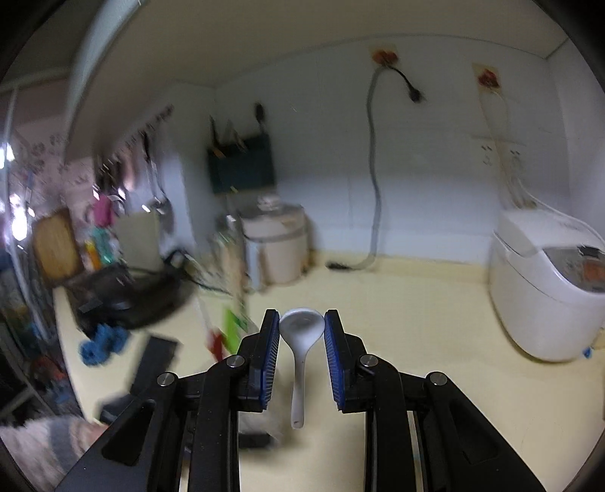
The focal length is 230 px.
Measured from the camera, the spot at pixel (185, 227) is 71.2 centimeters away.
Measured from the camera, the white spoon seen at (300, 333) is 12.6 centimeters away.
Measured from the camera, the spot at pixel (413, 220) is 54.9 centimeters away.
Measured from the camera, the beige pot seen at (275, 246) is 57.2 centimeters away.
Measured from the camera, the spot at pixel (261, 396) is 6.7 centimeters away.
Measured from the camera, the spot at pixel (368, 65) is 43.7 centimeters away.
